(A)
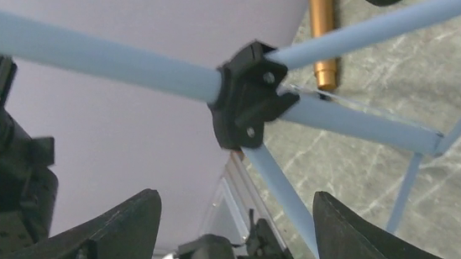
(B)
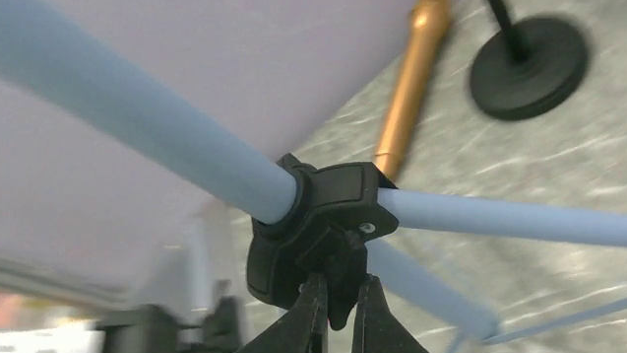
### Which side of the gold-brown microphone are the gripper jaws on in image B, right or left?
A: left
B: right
A: left

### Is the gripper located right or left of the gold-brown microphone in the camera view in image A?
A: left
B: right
A: left

